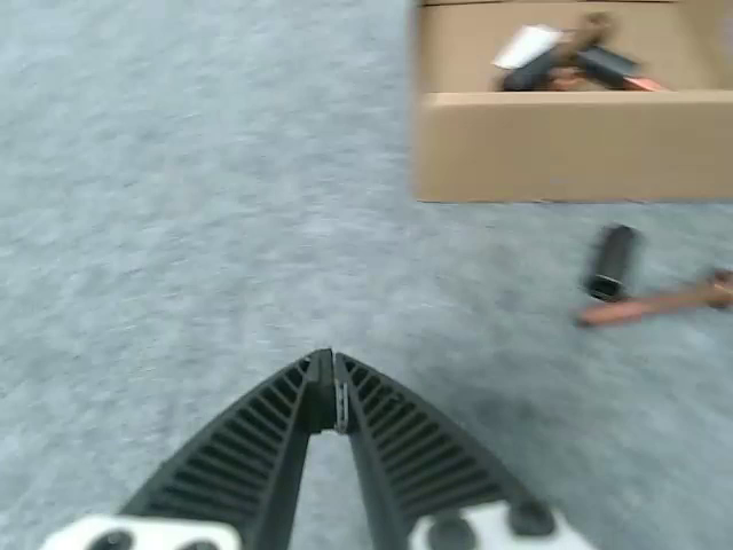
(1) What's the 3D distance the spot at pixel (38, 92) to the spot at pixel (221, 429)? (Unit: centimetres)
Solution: Close to 32.7 centimetres.
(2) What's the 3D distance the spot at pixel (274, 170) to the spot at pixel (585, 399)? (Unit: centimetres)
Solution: Close to 19.6 centimetres.
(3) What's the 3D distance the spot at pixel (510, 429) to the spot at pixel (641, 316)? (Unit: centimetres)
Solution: Close to 8.5 centimetres.
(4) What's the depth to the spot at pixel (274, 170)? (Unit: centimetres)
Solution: It's about 29.0 centimetres away.
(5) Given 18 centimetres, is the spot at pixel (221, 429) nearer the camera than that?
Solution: Yes
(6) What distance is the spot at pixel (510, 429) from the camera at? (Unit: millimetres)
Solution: It's roughly 216 millimetres from the lens.
